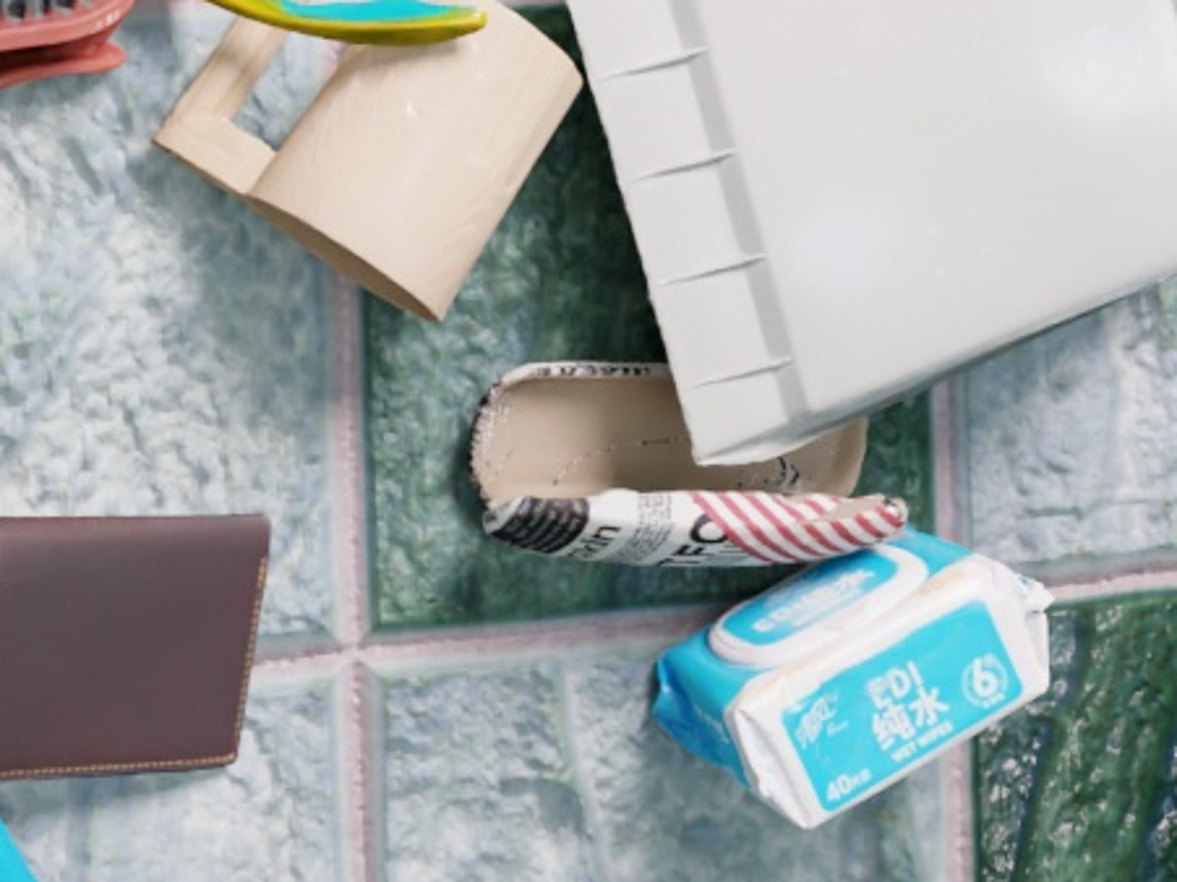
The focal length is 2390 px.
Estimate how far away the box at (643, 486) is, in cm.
91.0
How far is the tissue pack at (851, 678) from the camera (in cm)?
91.0
